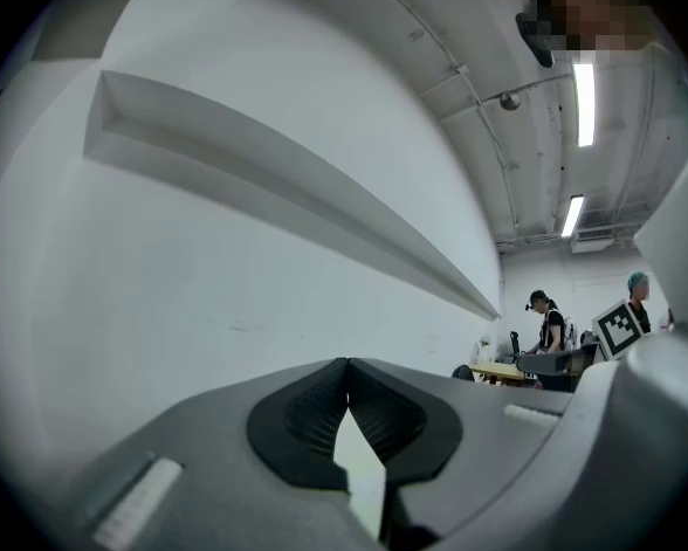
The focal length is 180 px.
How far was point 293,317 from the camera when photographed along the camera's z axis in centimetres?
50.7

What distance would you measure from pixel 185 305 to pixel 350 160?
0.592 meters

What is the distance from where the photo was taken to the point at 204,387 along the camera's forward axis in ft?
1.080

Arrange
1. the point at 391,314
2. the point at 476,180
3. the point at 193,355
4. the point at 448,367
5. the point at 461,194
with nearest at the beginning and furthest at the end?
the point at 193,355, the point at 391,314, the point at 448,367, the point at 461,194, the point at 476,180

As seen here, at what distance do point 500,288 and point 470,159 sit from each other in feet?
9.763

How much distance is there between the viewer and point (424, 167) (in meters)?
0.851

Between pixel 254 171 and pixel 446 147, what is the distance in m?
1.807

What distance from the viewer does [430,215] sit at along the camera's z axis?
0.794 meters

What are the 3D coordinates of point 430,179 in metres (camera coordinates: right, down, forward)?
(0.491, -0.552, 0.877)

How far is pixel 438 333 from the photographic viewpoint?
111.6 centimetres

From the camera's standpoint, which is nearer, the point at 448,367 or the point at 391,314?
the point at 391,314

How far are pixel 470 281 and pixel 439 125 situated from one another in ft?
5.373

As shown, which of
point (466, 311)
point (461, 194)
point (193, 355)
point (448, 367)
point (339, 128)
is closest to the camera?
point (193, 355)

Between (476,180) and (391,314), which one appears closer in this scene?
(391,314)

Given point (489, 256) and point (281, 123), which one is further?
point (489, 256)

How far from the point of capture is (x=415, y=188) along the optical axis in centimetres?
73.1

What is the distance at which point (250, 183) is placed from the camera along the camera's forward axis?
0.456 m

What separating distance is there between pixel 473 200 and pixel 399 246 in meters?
1.778

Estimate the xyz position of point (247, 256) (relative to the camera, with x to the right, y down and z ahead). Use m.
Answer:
(-0.260, -0.050, 0.443)

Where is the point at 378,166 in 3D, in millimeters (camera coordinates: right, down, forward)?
(122, -389, 564)

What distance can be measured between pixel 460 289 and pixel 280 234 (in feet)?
5.412

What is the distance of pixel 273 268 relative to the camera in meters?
0.485

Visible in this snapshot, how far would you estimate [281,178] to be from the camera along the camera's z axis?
51.2cm
